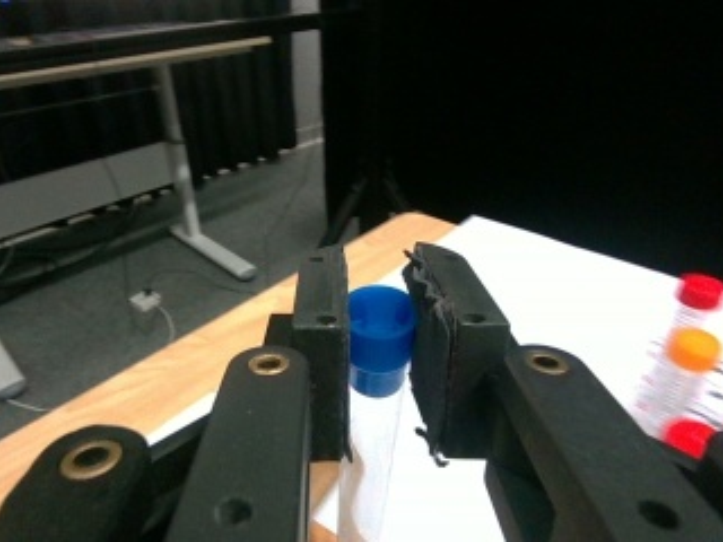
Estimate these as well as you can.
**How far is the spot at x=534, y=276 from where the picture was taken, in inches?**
It's about 20.2 inches away.

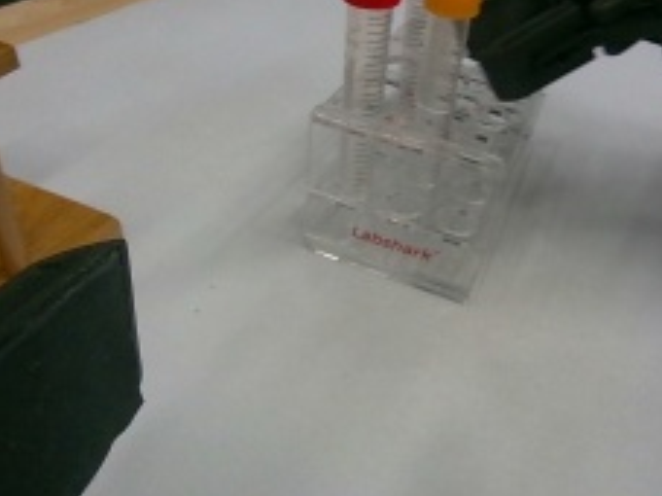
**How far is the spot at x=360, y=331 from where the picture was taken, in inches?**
It's about 10.3 inches away.

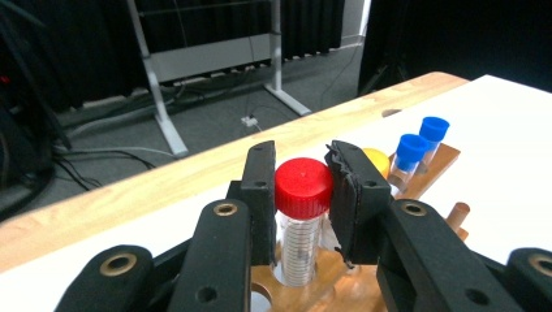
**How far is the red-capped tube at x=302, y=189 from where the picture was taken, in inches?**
It's about 3.4 inches away.

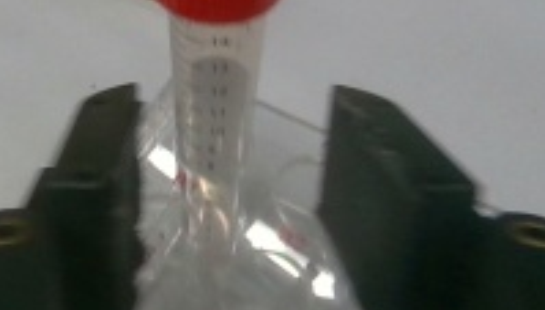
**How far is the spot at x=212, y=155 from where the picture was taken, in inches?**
It's about 4.7 inches away.

